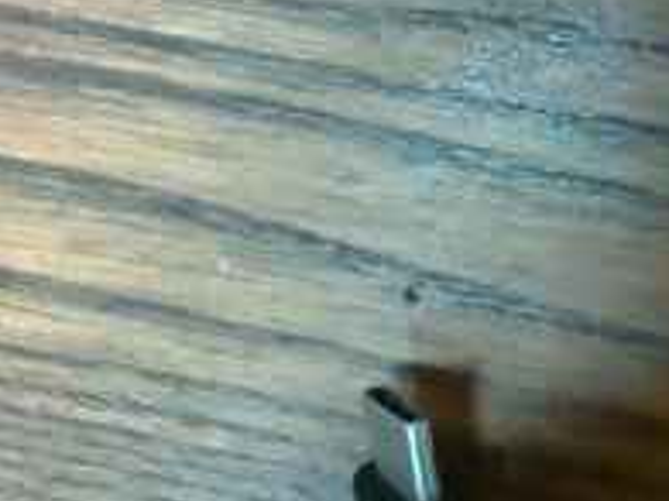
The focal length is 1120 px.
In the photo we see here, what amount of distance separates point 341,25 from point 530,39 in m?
0.014

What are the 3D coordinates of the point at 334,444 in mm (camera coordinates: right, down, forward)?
(0, 16, 94)

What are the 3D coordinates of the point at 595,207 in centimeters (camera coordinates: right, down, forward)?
(2.0, -0.3, 8.2)

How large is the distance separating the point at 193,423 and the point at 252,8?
1.40 inches

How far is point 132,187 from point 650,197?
0.042 m

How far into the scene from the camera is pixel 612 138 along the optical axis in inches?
3.17

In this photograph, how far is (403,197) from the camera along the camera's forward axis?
3.42 inches

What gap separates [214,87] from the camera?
90mm

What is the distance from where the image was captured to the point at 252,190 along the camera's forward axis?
91 mm

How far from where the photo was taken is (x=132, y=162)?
0.308ft

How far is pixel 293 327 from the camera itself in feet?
0.304

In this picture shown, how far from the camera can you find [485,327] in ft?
0.286

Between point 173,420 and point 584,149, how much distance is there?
43 mm

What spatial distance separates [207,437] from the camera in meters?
0.098

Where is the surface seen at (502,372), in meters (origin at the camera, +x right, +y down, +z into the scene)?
(0.014, 0.010, 0.088)

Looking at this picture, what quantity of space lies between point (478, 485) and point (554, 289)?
0.018 m

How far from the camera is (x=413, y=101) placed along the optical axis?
0.085m
